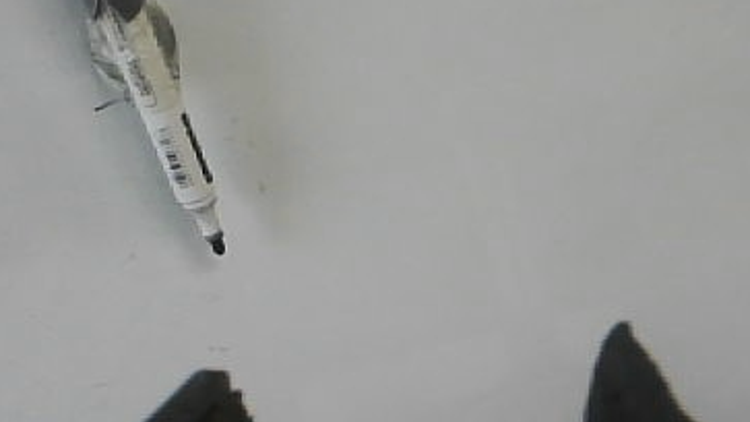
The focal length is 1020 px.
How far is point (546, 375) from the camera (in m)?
0.455
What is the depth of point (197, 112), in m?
0.376
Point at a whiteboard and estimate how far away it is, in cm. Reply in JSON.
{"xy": [695, 50], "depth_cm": 42.0}
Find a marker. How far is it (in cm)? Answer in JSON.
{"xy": [135, 48], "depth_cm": 33.8}
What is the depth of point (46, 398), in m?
0.399
